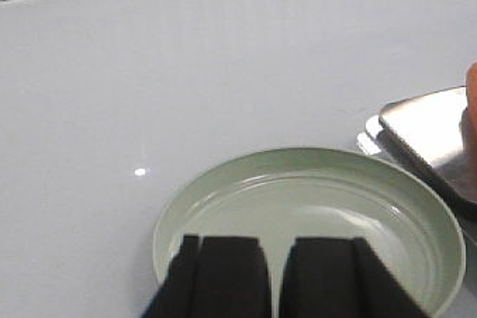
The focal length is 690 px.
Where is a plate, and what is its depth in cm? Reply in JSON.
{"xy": [270, 196], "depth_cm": 50.6}
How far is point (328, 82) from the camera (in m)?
0.67
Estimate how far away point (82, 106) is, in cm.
63.9
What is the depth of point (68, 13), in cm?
81.9
